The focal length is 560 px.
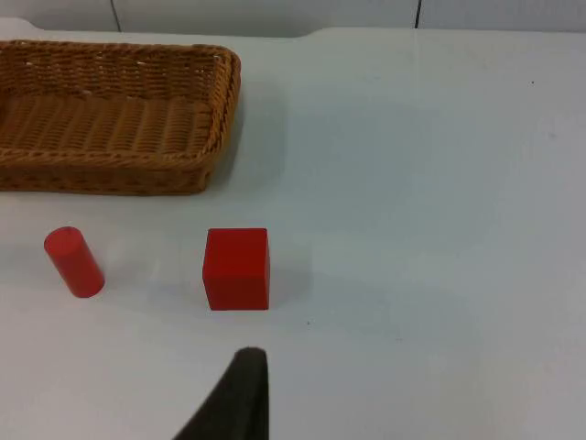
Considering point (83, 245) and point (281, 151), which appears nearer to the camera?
point (83, 245)

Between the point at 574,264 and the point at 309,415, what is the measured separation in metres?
0.263

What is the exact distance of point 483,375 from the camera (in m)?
0.414

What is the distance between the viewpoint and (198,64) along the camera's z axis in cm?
60.7

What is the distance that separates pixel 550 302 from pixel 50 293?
0.411 metres

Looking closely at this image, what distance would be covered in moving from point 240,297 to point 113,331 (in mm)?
104

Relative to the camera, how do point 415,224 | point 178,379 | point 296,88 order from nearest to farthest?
point 178,379
point 415,224
point 296,88

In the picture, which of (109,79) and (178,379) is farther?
(109,79)

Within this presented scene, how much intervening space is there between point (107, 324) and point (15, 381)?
76 mm

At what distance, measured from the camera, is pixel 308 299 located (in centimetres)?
46.1

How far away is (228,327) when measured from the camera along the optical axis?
17.54 inches

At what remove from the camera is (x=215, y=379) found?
41.7 cm

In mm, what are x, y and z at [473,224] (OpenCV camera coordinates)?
(165, -11, 510)

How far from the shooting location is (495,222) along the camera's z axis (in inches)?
20.12

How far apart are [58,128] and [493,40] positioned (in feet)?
1.738

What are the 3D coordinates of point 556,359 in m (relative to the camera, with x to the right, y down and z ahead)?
(0.198, 0.093, 0.421)

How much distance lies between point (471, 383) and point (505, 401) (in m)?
0.026

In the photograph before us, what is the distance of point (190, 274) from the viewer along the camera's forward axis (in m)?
0.480

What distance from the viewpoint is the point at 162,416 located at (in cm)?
40.0

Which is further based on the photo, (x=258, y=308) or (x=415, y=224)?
(x=415, y=224)

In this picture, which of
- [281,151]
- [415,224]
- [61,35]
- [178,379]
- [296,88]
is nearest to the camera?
[178,379]

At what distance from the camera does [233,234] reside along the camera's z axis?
442 mm

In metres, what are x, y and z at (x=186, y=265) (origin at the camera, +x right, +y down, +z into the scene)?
(-0.092, 0.026, 0.487)
